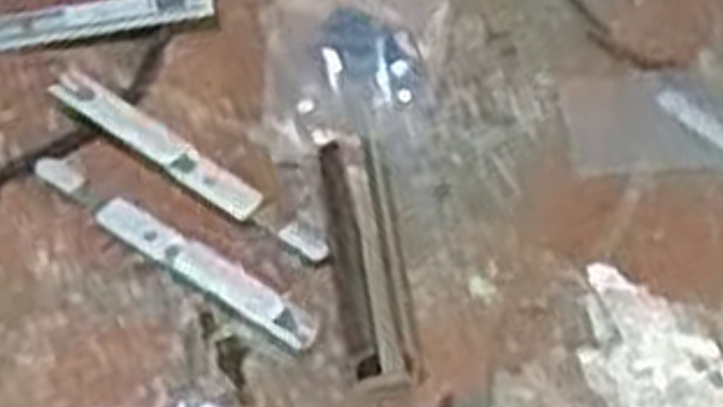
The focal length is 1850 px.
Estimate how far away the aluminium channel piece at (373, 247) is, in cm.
96.0
